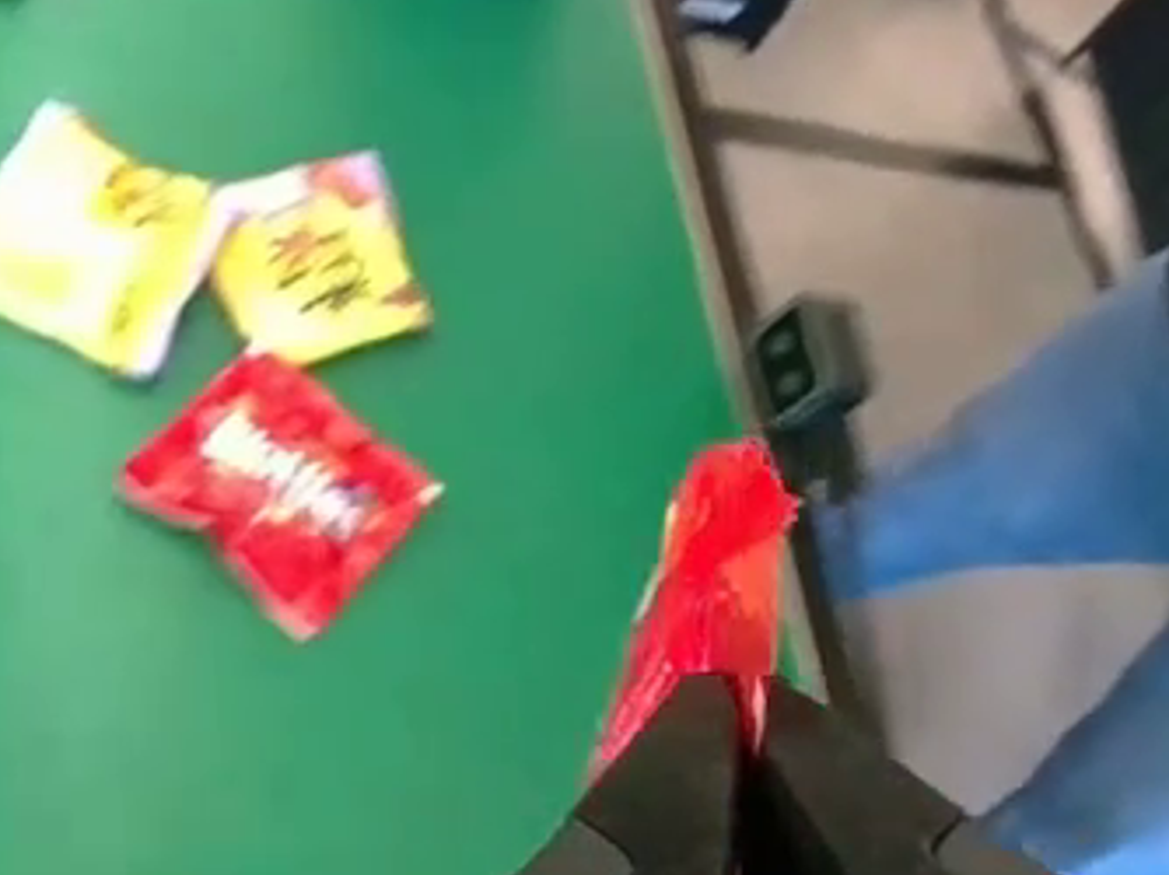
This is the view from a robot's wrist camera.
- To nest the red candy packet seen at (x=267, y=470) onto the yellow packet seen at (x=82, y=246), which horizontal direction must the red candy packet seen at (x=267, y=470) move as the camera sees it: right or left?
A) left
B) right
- A
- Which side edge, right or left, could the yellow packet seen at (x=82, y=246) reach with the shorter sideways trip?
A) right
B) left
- B
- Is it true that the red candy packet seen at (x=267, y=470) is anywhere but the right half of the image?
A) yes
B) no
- A
